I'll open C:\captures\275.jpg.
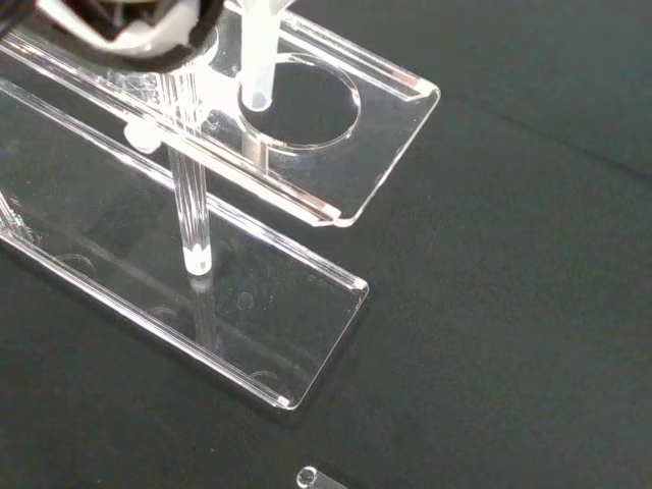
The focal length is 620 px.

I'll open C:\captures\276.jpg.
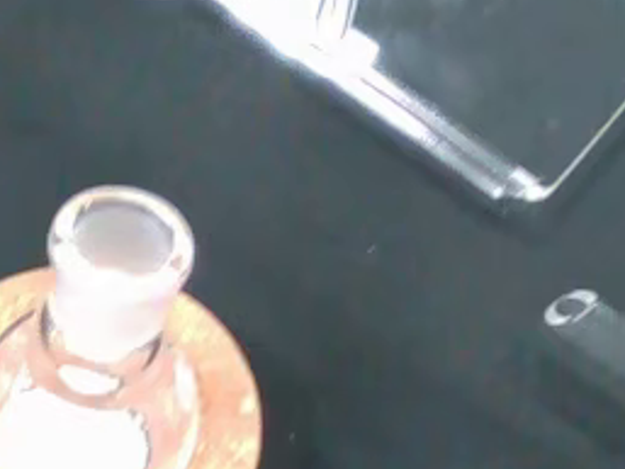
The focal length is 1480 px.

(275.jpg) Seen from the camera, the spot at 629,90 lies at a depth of 0.53 metres.
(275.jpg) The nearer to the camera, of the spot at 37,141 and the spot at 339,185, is the spot at 339,185.
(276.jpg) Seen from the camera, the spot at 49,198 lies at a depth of 0.38 metres.
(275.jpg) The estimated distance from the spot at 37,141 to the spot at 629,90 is 0.47 metres.
